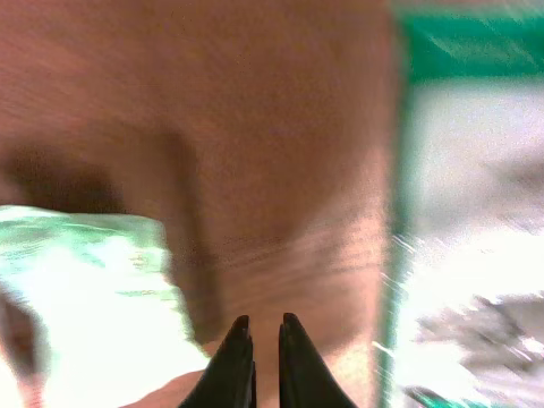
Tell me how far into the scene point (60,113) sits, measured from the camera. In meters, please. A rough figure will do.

0.14 meters

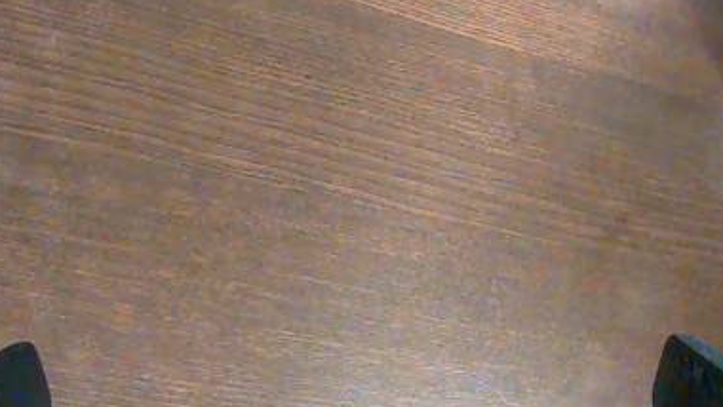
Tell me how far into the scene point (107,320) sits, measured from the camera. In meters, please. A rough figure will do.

0.30 meters

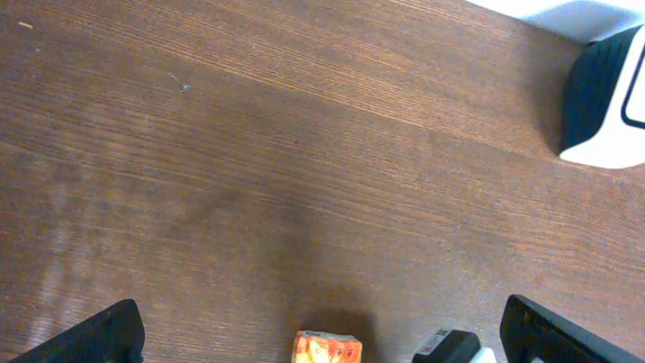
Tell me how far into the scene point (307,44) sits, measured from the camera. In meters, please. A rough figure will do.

0.34 meters

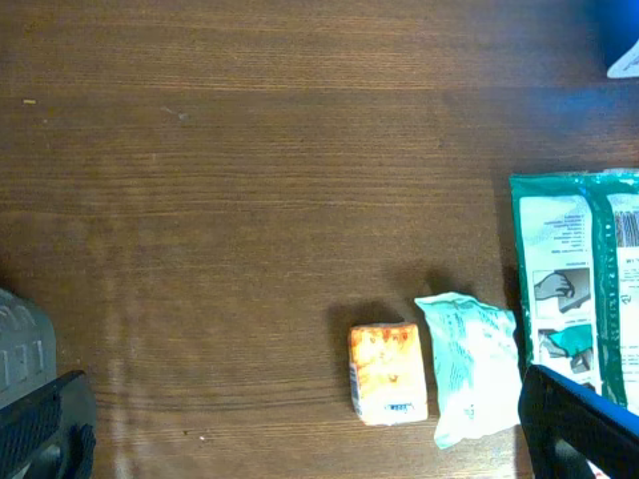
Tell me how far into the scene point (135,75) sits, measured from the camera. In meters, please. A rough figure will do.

0.36 meters

